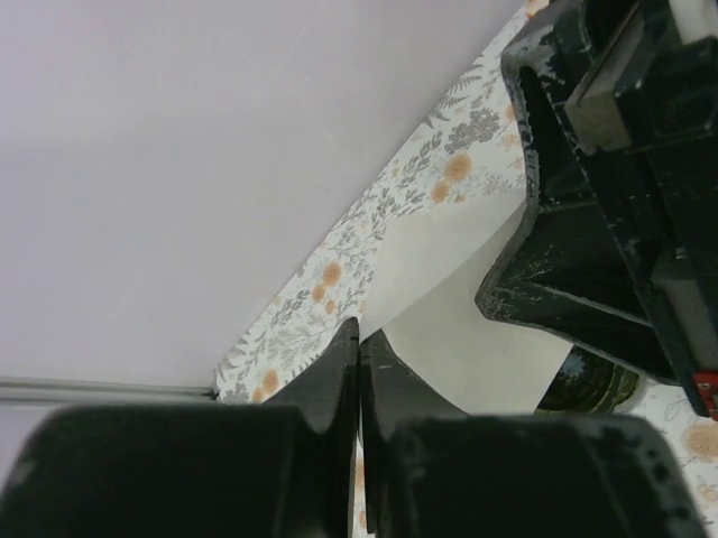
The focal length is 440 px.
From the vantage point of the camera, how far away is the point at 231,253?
695 mm

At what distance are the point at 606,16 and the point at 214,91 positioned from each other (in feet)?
1.731

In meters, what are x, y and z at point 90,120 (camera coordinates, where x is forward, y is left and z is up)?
(0.480, 0.304, 0.165)

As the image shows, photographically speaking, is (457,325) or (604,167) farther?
(457,325)

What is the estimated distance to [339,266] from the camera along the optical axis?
0.716m

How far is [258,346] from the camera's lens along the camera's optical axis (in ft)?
2.608

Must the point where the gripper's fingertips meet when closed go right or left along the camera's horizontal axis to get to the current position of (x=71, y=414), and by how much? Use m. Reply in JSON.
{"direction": "left", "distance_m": 0.021}

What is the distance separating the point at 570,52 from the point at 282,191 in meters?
0.611

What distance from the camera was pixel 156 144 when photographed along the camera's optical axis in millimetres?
530

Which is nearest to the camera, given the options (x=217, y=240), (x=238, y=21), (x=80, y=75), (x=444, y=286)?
(x=444, y=286)

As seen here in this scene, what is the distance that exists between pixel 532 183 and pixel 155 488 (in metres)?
0.103

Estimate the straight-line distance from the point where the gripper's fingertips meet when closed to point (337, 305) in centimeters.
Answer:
55.1

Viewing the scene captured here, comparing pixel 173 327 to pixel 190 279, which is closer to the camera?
pixel 190 279

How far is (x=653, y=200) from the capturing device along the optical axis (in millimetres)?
83

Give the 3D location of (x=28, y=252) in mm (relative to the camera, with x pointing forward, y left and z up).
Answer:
(541, 419, 22)

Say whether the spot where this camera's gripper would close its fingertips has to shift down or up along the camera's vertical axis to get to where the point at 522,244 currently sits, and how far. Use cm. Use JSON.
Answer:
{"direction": "up", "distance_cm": 2.7}

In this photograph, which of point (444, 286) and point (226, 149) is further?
point (226, 149)

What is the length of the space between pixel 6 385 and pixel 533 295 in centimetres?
77.0

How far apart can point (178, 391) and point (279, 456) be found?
903 millimetres

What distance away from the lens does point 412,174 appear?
0.666 meters

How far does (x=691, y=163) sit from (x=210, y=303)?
2.454 feet

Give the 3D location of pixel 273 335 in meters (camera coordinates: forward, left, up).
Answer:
(0.778, 0.164, -0.116)

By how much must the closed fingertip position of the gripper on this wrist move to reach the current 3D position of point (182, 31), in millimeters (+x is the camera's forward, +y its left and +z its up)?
(317, 194, 275)

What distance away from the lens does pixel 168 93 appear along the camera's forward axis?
0.499 m

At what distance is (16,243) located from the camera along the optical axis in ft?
1.729

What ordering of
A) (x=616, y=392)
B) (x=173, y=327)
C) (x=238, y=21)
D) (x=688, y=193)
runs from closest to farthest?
(x=688, y=193), (x=616, y=392), (x=238, y=21), (x=173, y=327)

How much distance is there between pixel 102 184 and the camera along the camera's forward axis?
531 mm
